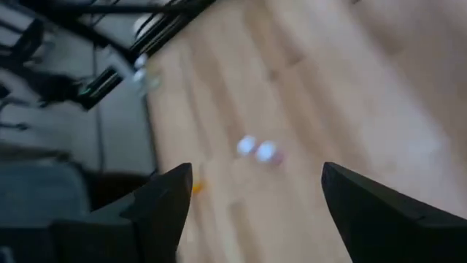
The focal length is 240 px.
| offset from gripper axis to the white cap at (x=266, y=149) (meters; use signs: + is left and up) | -0.04, -0.10 |
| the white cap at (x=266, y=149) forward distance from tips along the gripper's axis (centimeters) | 24 |
